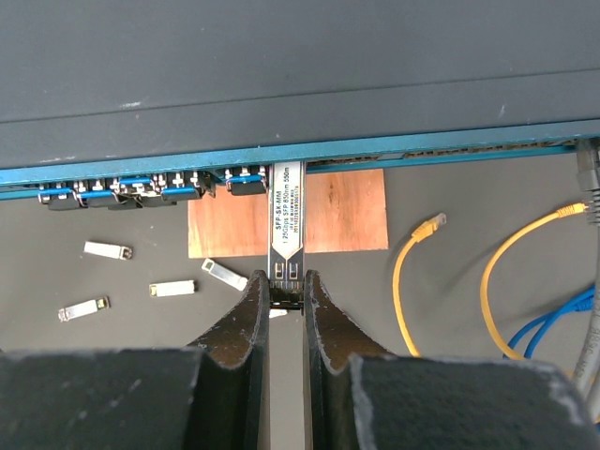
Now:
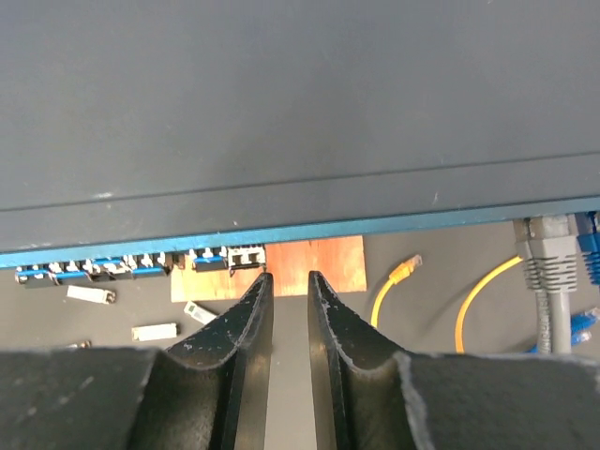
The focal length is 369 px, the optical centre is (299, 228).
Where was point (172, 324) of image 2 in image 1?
[190, 281]
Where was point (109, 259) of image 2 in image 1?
[137, 177]
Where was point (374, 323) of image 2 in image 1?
[395, 283]
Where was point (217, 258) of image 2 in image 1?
[254, 177]
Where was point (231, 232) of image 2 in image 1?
[272, 146]
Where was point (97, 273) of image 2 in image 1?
[125, 194]
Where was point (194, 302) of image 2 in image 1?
[211, 259]
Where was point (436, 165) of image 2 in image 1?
[503, 73]
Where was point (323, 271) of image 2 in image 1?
[344, 228]
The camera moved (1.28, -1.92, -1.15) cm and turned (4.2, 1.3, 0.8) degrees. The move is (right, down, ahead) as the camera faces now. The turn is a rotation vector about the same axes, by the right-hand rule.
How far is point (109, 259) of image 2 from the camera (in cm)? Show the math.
Match in image 1: (137, 177)
Lens distortion: small
Without the rotation = (137, 177) rotated by (-4.2, -1.3, -0.8) degrees = (128, 206)
Disparity in y = 206 - 259 = -53 px
Pixels from centre = 206 - 228 = -22 px
Depth = (focal length × move down - pixels from centre × move ahead) / disparity = (369 × (-1.92) - (-22) × (-1.15)) / (-53) = (-708.48 - 25.3) / (-53) = -733.78 / (-53) = 13.8 cm
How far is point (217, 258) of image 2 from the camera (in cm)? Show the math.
Match in image 1: (254, 177)
Lens distortion: small
Without the rotation = (254, 177) rotated by (-4.2, -1.3, -0.8) degrees = (245, 205)
Disparity in y = 205 - 258 = -53 px
Pixels from centre = 205 - 228 = -23 px
Depth = (focal length × move down - pixels from centre × move ahead) / disparity = (369 × (-1.92) - (-23) × (-1.15)) / (-53) = (-708.48 - 26.45) / (-53) = -734.93 / (-53) = 13.9 cm
